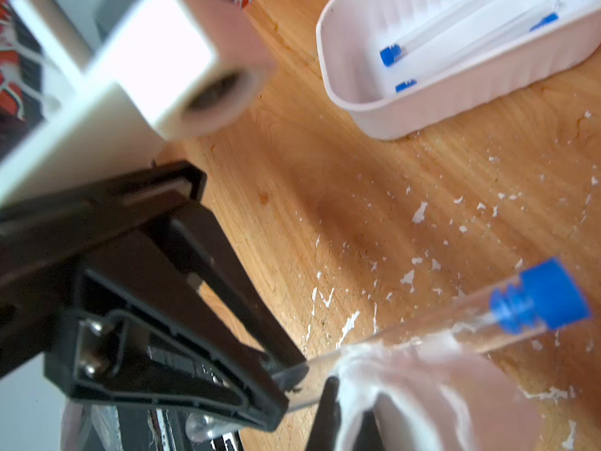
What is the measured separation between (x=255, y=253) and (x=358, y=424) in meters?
0.271

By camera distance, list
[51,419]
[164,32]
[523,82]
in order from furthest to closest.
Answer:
[51,419] > [523,82] > [164,32]

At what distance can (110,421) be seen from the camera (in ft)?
1.160

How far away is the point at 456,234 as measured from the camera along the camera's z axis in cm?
23.7

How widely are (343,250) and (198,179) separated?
163 millimetres

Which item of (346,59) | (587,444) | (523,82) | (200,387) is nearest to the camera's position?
(200,387)

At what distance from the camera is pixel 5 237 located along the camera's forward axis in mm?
103

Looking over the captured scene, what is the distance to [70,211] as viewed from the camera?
0.382 ft

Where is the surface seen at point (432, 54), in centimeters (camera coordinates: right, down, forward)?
(13.6, -16.4, 29.9)

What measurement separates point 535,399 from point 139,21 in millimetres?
258

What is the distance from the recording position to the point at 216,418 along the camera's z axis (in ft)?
0.422

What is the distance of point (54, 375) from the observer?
5.24 inches

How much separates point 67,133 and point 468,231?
0.244 meters

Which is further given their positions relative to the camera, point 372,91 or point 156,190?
point 372,91

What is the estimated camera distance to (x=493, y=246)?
0.722 ft

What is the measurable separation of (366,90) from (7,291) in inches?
12.44

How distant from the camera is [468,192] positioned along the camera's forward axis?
243 mm

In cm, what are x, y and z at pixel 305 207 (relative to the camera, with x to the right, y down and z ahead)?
(0.7, -1.8, 32.6)

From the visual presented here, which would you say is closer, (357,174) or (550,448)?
(550,448)

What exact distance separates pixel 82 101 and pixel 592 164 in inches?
11.71

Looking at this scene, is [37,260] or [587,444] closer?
[37,260]

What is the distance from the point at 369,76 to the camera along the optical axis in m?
0.331

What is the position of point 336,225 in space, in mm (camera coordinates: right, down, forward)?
(36, 0, 299)
